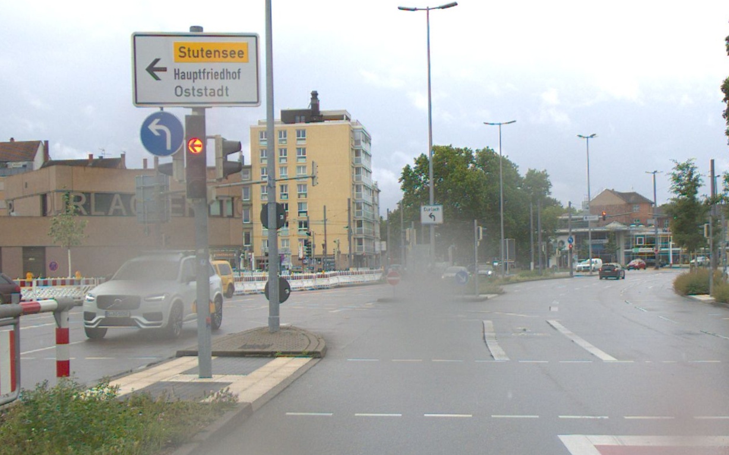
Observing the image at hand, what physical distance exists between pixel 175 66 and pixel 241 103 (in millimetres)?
992

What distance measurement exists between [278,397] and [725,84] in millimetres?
47901

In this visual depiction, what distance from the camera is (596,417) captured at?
31.9ft

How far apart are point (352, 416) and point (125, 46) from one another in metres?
6.28

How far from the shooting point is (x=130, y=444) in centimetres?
635

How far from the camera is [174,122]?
13.2 m

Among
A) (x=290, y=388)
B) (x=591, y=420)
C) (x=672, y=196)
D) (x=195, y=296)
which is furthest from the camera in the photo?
(x=672, y=196)

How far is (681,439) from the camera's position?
8425 millimetres

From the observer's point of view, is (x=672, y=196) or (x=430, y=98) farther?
(x=672, y=196)

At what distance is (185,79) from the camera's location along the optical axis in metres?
13.2

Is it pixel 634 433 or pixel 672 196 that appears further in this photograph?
pixel 672 196

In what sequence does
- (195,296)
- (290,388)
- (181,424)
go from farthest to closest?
(195,296)
(290,388)
(181,424)

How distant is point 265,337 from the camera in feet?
61.8

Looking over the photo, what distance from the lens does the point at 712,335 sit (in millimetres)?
20691

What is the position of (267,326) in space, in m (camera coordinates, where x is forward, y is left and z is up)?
(22.52, 2.25, -2.21)

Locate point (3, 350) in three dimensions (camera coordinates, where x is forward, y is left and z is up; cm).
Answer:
(806, 298, -97)

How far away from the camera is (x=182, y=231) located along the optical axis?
63.9 meters

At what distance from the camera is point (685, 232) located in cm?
5195

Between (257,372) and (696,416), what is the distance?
6455mm

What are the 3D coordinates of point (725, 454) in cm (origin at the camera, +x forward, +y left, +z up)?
(764, -294, -176)

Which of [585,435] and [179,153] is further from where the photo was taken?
[179,153]

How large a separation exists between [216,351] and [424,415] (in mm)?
7075

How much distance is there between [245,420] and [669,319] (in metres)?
19.8
